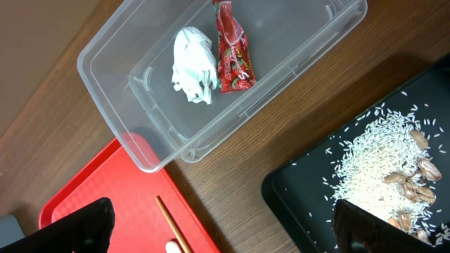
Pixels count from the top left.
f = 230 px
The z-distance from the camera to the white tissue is 31.9cm.
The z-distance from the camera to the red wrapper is 31.1cm.
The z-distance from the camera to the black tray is 30.5cm.
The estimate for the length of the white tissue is 10.4cm.
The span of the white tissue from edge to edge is 6.2cm.
